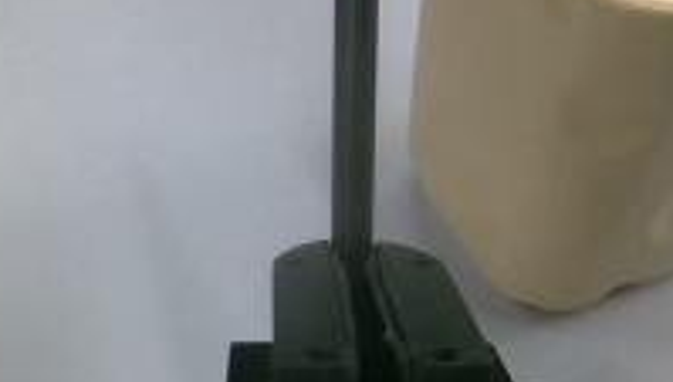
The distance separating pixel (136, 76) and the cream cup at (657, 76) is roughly 8.0 inches.
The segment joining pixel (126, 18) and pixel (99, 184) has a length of 3.7 inches.
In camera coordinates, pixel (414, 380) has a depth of 2.9 inches.
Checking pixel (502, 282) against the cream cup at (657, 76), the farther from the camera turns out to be pixel (502, 282).
